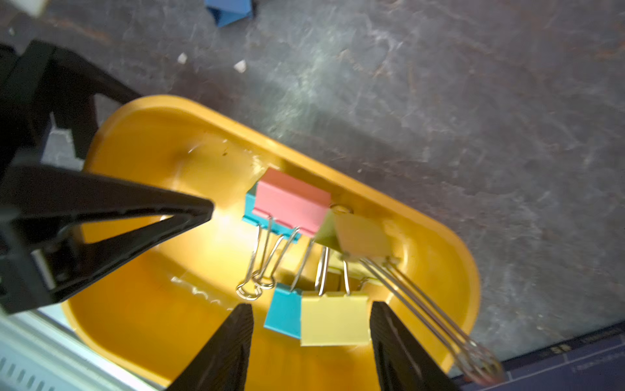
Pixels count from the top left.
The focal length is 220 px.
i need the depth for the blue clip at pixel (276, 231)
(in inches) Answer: About 7.5 in
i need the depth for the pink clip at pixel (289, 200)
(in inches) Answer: About 6.0 in
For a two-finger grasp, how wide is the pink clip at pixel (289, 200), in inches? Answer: About 1.4 in
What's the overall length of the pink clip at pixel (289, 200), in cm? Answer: About 5.2 cm
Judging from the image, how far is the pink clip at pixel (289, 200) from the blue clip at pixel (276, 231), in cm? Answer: About 4.7 cm
